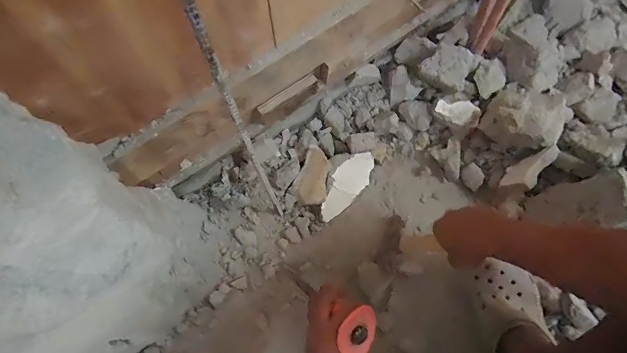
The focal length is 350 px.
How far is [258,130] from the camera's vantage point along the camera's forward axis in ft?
2.19

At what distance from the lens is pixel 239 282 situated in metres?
0.69

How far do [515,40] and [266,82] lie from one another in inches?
22.37

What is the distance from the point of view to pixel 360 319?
0.49 m

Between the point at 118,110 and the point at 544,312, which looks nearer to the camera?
the point at 118,110

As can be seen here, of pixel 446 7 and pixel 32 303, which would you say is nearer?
pixel 32 303

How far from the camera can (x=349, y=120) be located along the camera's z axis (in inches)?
32.25

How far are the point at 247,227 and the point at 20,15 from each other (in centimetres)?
48.8

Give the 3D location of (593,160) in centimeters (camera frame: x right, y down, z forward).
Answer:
(52.3, -3.0, 65.5)

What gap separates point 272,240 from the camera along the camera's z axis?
712 millimetres

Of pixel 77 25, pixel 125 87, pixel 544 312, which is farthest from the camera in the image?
pixel 544 312

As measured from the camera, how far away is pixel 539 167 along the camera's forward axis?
0.69m

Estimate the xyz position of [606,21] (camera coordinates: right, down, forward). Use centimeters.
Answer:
(70.3, -37.1, 84.1)

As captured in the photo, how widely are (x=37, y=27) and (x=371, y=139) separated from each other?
0.59 meters

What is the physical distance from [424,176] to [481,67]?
26.6 cm

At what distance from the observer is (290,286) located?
0.69 m

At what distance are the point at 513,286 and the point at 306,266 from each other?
37.1cm

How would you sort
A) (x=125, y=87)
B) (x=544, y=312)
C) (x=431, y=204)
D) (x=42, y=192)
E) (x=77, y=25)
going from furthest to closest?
(x=431, y=204) → (x=544, y=312) → (x=125, y=87) → (x=77, y=25) → (x=42, y=192)

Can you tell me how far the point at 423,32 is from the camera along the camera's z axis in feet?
2.84

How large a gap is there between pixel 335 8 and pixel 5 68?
17.11 inches

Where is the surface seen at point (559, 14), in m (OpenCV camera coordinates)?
(0.615, -0.406, 0.877)

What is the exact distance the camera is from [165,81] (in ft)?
1.52

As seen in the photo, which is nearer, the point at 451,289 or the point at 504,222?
the point at 504,222
